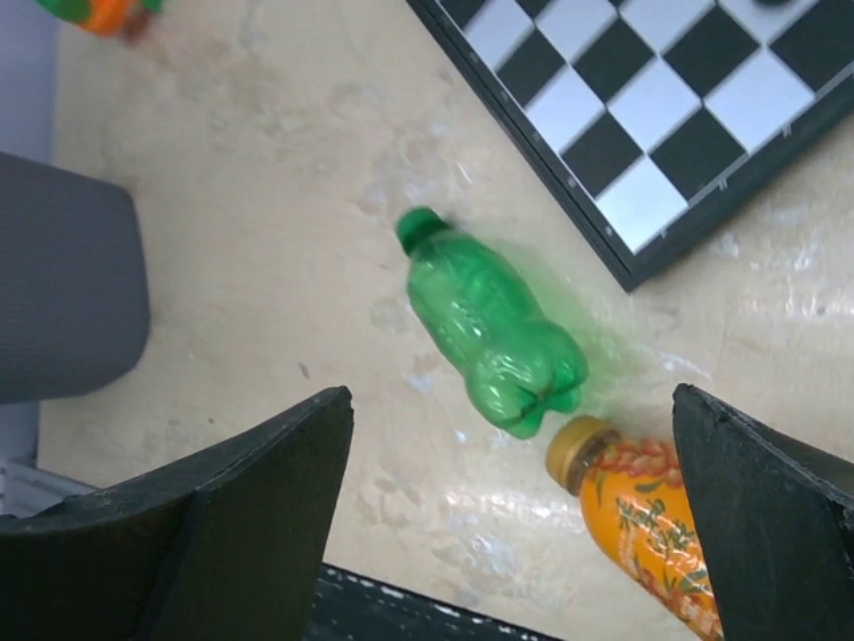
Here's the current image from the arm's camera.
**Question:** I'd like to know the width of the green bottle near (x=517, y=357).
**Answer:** Close to 5.7 cm.

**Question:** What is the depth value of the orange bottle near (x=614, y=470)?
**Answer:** 26.2 cm, roughly.

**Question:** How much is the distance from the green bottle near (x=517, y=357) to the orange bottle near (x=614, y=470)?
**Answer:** That's roughly 6.9 cm.

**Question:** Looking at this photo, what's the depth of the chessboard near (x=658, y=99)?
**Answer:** Roughly 29.1 cm from the viewpoint.

